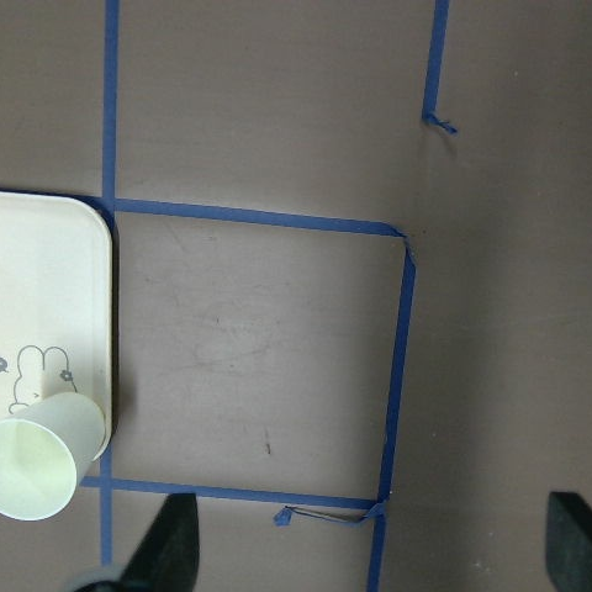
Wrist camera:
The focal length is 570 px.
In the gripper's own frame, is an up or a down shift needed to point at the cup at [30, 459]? down
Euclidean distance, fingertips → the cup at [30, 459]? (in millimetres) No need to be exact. 366 millimetres
